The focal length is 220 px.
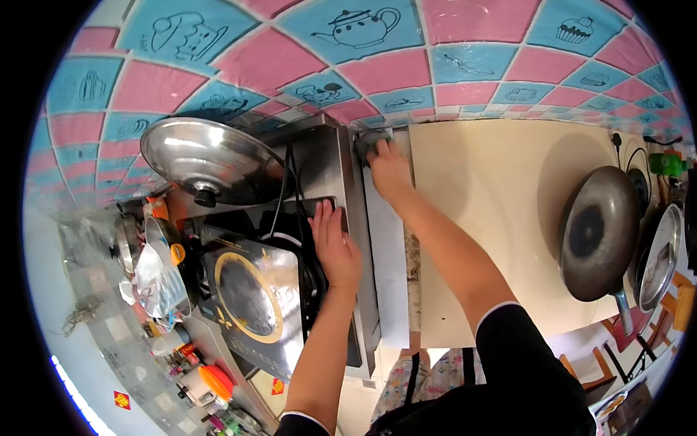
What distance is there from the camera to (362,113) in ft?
1.216

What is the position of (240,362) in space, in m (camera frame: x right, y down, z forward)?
(-0.613, 0.707, 0.808)

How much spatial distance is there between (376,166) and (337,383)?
39.7 centimetres

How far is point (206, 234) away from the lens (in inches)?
14.88

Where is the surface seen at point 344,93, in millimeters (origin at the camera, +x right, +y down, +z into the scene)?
(-27, -167, 263)

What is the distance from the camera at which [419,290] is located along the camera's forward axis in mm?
546

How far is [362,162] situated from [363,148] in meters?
0.047

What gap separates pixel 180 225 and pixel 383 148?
0.826 metres

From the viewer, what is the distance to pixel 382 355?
1.412m

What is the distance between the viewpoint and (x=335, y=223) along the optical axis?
364 mm

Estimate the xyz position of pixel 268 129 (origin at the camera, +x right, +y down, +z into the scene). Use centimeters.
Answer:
(-17.7, -16.6, 36.2)

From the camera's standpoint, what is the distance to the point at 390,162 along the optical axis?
1.344 feet

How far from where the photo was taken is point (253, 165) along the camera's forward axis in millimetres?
302

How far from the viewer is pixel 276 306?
35.7 centimetres

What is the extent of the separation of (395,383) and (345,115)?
71.1 centimetres

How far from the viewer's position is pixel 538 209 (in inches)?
15.99
